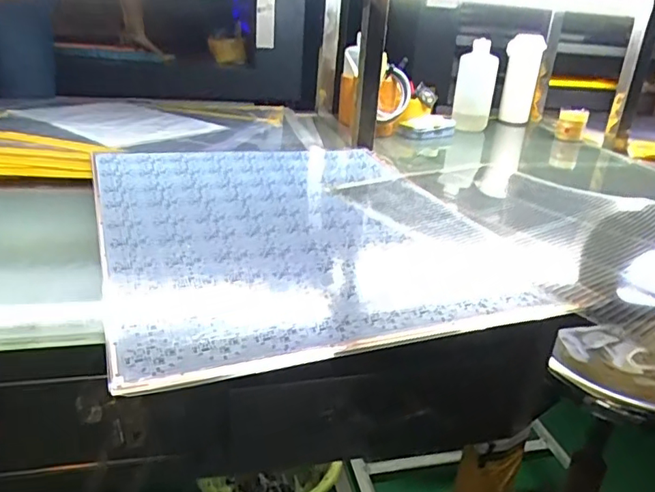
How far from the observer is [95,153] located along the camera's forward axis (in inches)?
28.29

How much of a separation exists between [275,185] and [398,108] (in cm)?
43.7

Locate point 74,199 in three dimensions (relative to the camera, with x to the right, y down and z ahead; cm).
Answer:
(-28.9, -5.3, 62.0)

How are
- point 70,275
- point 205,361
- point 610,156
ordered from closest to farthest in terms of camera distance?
point 205,361 < point 70,275 < point 610,156

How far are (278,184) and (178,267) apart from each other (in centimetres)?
22.9

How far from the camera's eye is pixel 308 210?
2.023 feet

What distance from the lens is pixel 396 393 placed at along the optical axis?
1.452 ft

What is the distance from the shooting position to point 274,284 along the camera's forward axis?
500 mm

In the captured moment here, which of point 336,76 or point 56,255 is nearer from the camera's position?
point 56,255

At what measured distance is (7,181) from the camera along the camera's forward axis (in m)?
0.628

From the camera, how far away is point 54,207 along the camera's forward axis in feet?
1.961

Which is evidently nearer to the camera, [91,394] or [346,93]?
[91,394]

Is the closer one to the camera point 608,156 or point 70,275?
point 70,275

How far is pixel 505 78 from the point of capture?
118.1cm

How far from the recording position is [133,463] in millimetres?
435

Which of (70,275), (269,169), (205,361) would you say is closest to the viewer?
(205,361)

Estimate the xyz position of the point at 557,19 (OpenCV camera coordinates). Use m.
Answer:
(0.506, -0.497, 1.192)

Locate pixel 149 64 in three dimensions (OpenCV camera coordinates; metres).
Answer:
(-0.609, -0.618, 1.852)

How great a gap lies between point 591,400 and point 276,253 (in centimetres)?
50.9

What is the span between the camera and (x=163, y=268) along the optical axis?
475mm

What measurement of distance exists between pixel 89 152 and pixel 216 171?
6.75 inches

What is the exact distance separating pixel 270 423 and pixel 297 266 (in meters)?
0.143

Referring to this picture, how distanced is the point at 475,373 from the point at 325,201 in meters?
0.272
